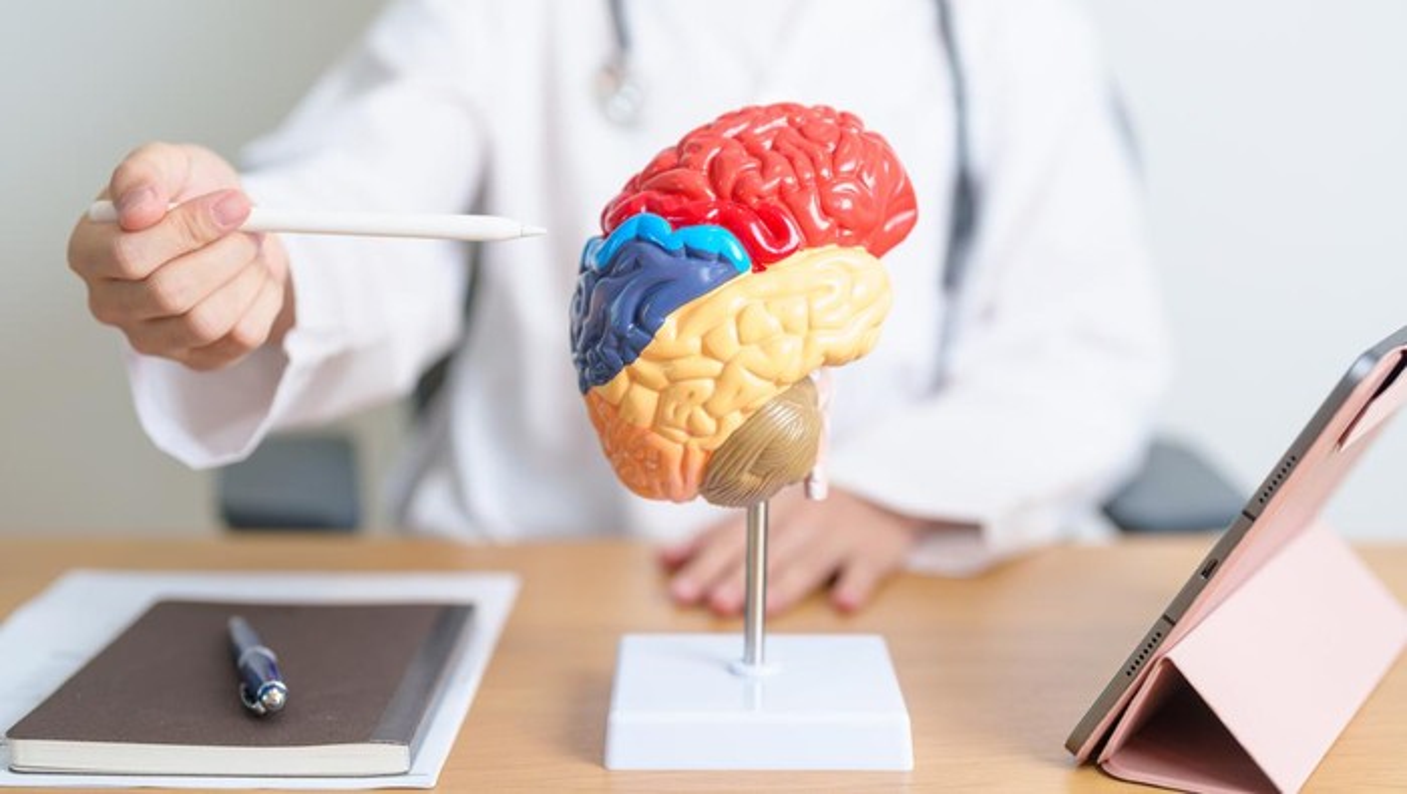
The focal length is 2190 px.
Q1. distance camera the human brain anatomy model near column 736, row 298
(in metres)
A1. 0.737 m.

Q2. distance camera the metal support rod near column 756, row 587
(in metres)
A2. 0.814 m.

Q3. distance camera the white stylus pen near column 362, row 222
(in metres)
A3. 0.749 m.

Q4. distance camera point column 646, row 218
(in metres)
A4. 0.752 m.

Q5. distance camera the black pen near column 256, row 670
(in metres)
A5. 0.801 m.

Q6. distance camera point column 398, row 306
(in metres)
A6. 1.056 m.

